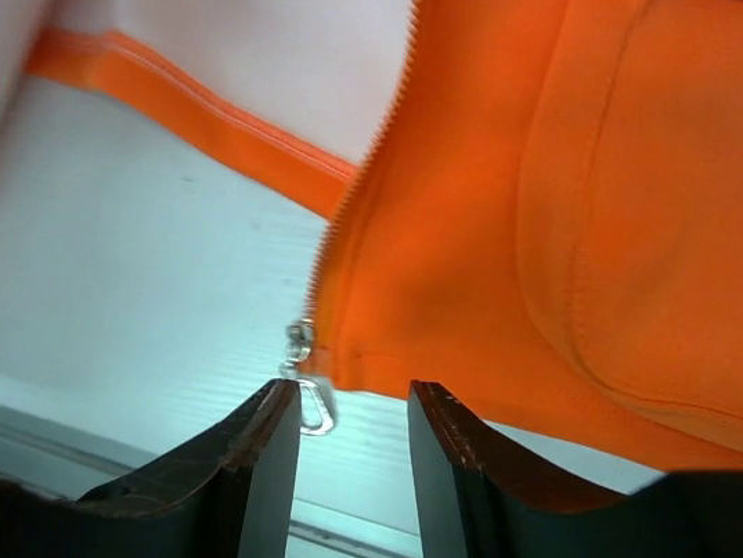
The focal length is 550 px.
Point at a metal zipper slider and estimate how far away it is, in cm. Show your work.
Location: (316, 389)
Edges: (288, 326), (323, 435)
Size in the image = √((323 − 288)² + (435 − 326)²) = 114 px
Physical size ≈ 4.4 cm
Depth = focal length × physical size / size in the image = 550 × 4.4 / 114 = 21.2 cm
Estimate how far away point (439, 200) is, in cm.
17.7
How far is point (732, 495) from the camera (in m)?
0.033
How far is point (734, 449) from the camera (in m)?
0.155
